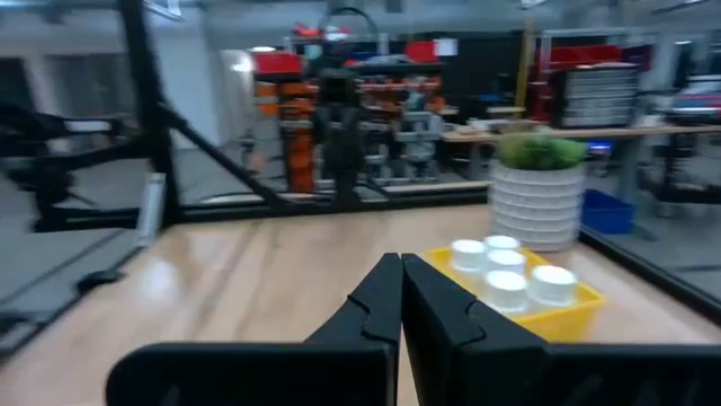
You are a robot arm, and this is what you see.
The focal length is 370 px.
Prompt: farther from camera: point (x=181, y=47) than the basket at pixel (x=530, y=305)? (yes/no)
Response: yes

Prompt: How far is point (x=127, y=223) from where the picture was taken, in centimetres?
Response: 73.0 centimetres

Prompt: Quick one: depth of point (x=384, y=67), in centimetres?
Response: 199.4 centimetres

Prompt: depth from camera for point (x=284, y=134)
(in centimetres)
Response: 259.9 centimetres

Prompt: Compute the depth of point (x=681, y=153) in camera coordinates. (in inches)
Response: 101.6 inches

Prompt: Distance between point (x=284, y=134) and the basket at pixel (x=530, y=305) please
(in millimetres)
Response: 2441 millimetres

